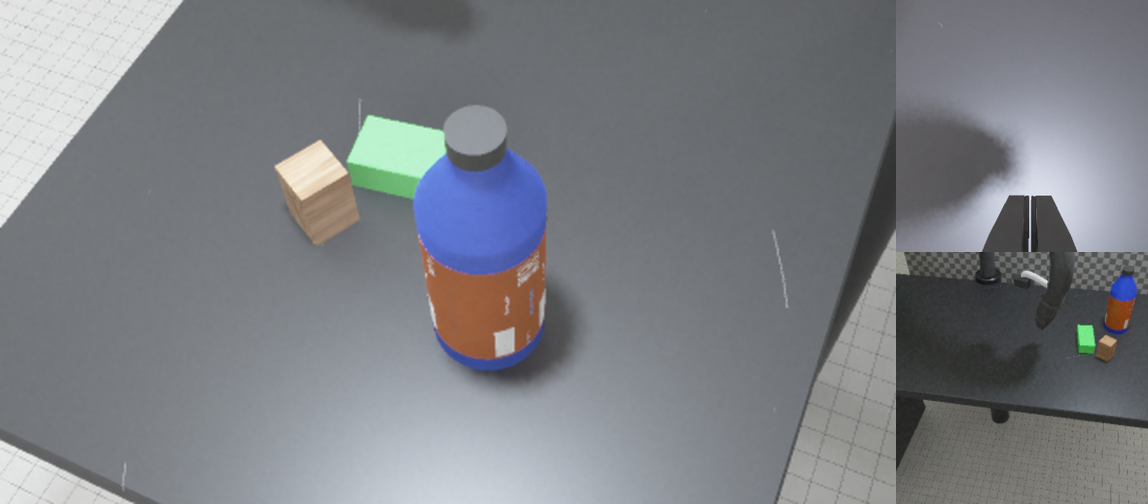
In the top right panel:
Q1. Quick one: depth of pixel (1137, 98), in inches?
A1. 8.2 inches

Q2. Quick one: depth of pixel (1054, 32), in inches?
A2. 7.9 inches

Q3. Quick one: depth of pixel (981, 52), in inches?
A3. 7.6 inches

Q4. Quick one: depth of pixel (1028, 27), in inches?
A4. 7.8 inches

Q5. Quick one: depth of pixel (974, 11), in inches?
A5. 7.6 inches

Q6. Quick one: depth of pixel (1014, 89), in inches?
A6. 7.7 inches

